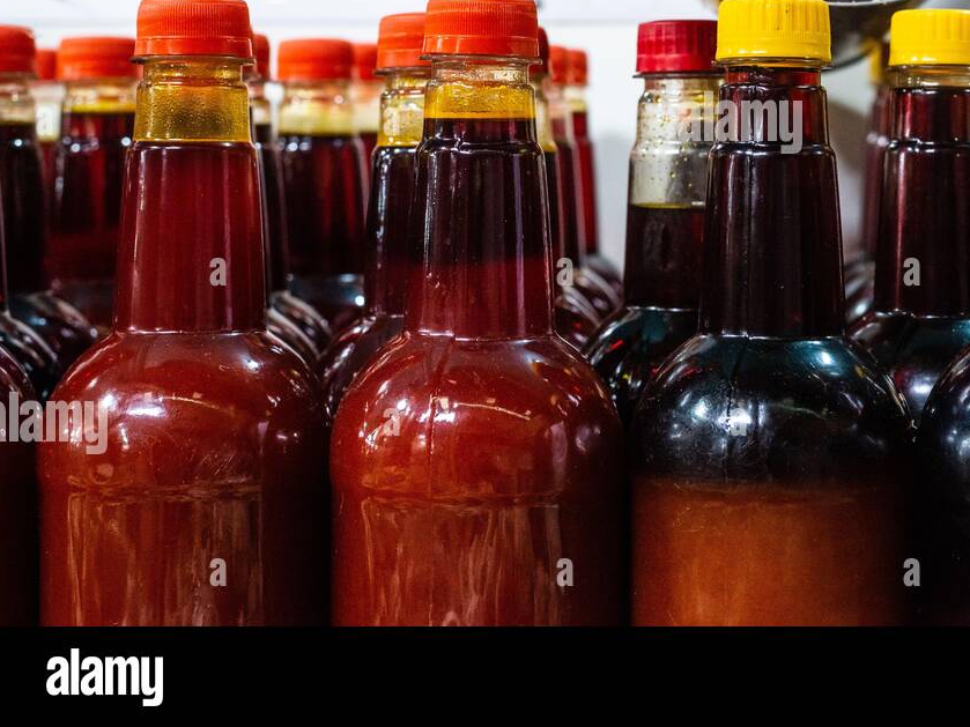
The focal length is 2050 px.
What is the direct line distance between the orange cap @ (192, 27) and the bottle with red cap @ (190, 378)?
(A) 6 in
(B) 4 in

(B)

The orange cap @ (192, 27) — depth?
(A) 21 in
(B) 11 in

(A)

